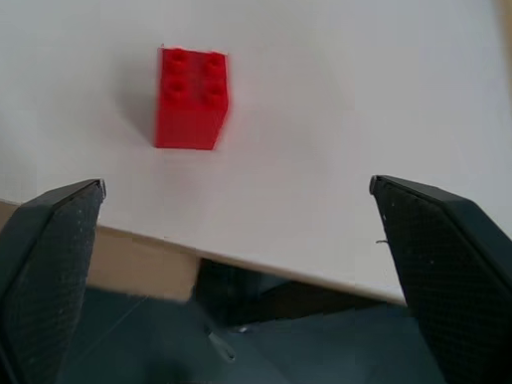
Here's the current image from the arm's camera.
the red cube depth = 0.146m.
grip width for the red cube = 0.026m.
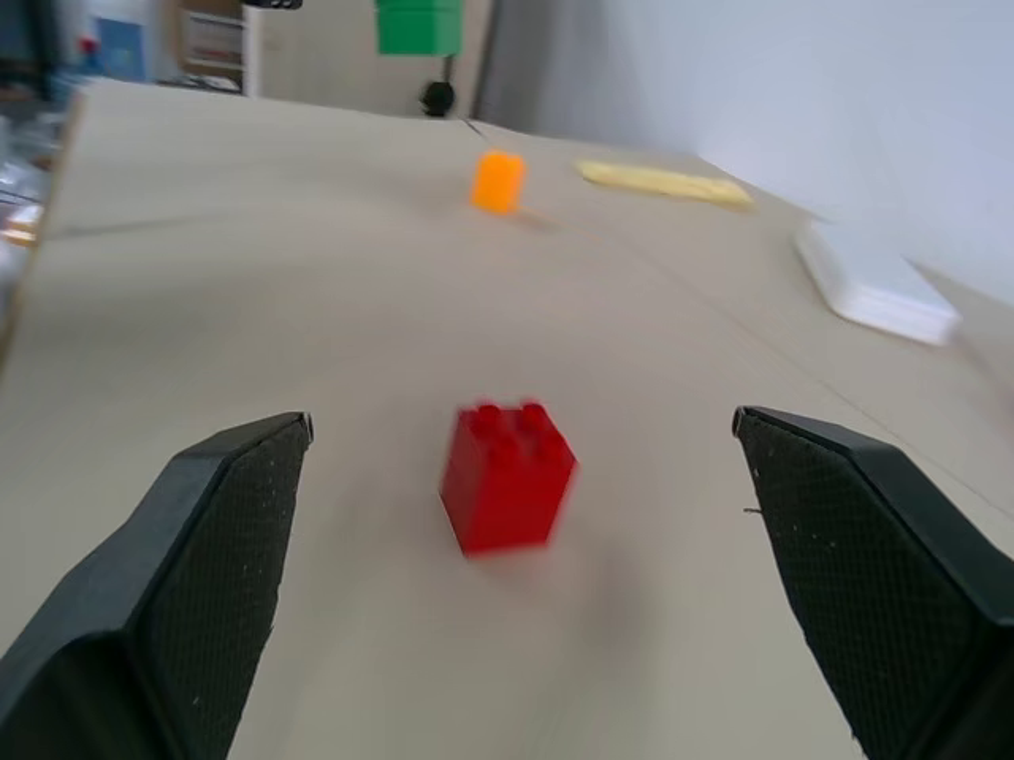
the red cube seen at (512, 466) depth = 0.186m.
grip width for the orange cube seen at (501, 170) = 0.037m.
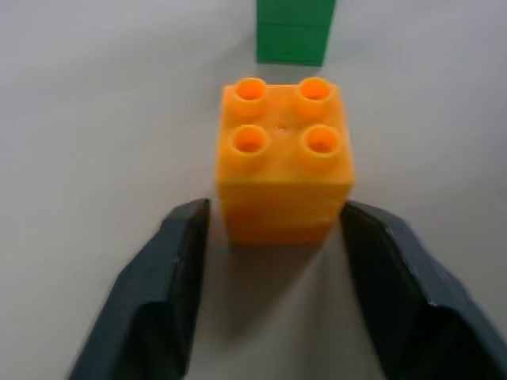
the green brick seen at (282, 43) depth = 0.137m.
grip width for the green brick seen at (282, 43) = 0.017m.
